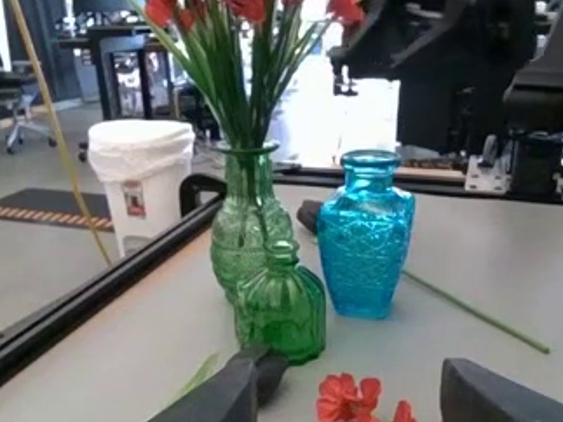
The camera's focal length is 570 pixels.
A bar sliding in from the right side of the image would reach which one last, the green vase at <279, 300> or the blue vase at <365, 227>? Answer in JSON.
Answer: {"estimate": "the green vase"}
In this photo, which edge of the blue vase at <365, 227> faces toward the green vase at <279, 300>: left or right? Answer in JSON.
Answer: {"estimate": "left"}
